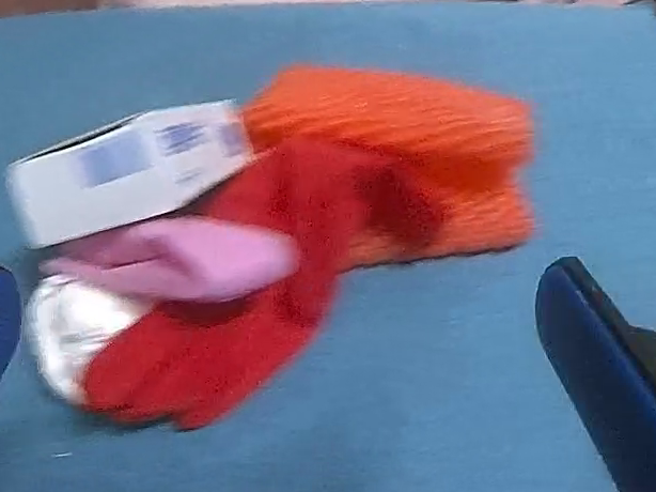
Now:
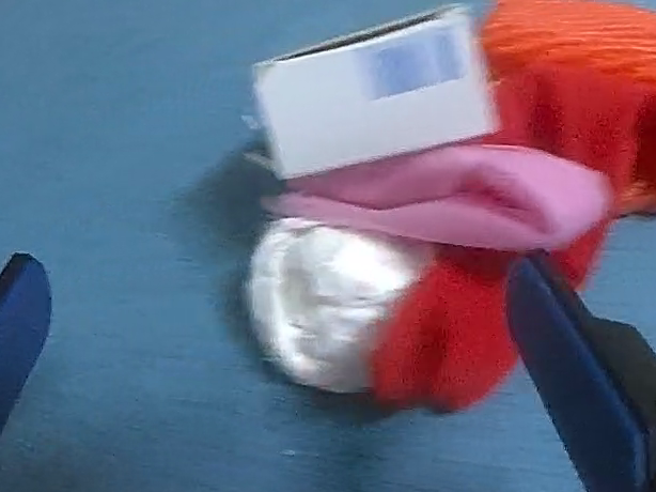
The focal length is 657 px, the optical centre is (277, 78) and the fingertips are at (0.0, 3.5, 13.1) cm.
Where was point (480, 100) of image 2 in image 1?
[180, 181]
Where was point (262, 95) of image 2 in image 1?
[14, 187]
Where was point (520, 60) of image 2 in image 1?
[280, 134]
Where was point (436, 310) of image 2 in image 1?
[153, 346]
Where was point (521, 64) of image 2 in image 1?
[280, 138]
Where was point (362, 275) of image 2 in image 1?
[94, 319]
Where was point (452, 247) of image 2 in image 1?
[155, 298]
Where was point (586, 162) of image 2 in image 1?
[286, 226]
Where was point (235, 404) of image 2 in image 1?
[31, 421]
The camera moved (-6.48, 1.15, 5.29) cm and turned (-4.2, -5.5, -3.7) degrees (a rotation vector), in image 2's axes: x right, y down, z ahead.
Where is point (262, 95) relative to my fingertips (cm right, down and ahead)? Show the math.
In image 1: (14, 187)
Lens distortion: too large to triangulate
Depth: about 16.3 cm
Right of the camera = (x - centre x) * depth / focal length = (262 - 277) * 16.3 / 657 = -0.4 cm
Down from the camera = (y - centre y) * depth / focal length = (95 - 78) * 16.3 / 657 = 0.4 cm
Offset = (right, down, depth) - fingertips = (-0.4, 0.4, 16.3) - (0.0, 3.5, 13.1) = (-0.4, -3.1, 3.2) cm
Would closing now pinch that exact spot? no
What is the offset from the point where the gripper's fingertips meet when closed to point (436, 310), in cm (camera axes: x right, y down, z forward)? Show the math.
In image 1: (153, 346)
Lens distortion: too large to triangulate
Depth: about 14.1 cm
Right of the camera: about 3.6 cm
Down from the camera: about 5.3 cm
Offset = (right, down, depth) - fingertips = (3.6, 5.3, 14.1) - (0.0, 3.5, 13.1) = (3.6, 1.8, 1.0) cm
Would closing now pinch that exact spot? no
